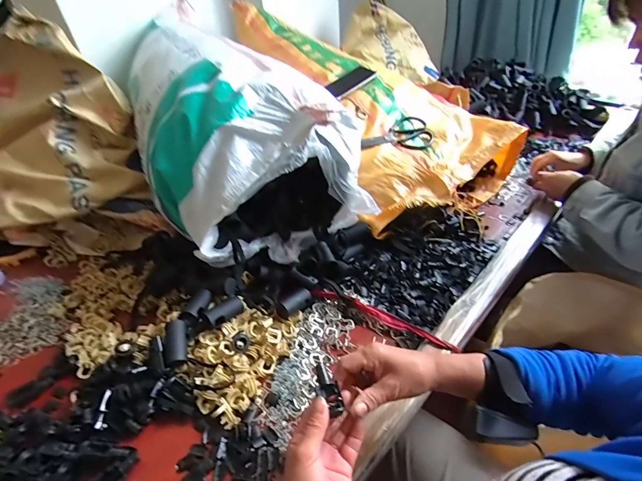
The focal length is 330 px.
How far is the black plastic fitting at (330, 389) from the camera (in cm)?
34.9
